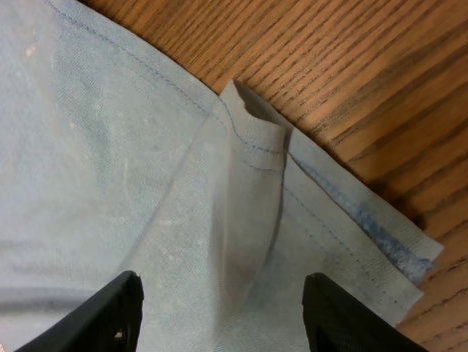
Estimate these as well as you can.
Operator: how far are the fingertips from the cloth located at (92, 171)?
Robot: 11.1 cm
